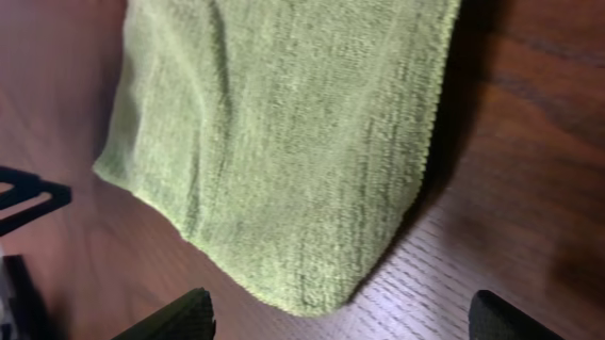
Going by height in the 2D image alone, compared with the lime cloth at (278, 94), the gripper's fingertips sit lower.
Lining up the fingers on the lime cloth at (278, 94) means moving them 31 millimeters left and 42 millimeters up.
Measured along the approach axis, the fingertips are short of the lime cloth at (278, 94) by 111 millimeters.
